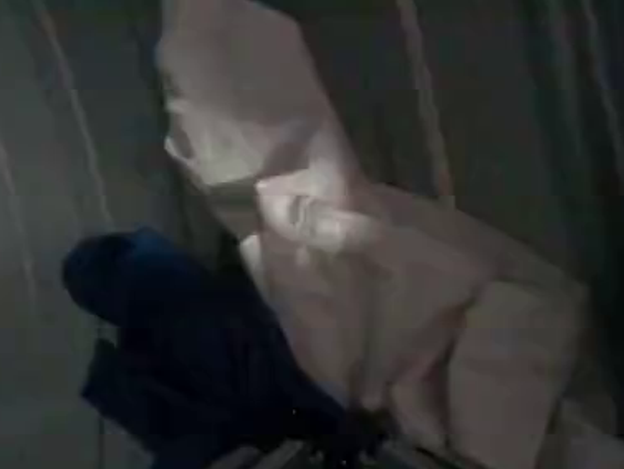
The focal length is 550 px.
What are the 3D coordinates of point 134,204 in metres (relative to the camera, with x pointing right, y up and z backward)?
(-0.072, 0.012, -0.222)

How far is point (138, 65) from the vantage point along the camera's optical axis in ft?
0.74

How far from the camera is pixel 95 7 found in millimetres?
226

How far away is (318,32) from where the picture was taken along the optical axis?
0.814ft

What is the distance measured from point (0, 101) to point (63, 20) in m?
0.04

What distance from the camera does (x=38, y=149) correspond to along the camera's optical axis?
21.7cm

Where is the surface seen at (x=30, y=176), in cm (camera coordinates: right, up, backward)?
(-11.1, 2.3, -21.6)

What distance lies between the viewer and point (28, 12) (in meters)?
0.22

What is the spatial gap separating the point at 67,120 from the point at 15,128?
0.02 m

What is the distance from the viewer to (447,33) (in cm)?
25.8

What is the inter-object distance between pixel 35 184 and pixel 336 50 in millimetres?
140

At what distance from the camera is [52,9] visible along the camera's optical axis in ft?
0.73

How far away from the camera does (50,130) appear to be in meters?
0.22

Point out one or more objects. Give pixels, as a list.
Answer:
- clothes [389,289]

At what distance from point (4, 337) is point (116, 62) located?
4.66 inches
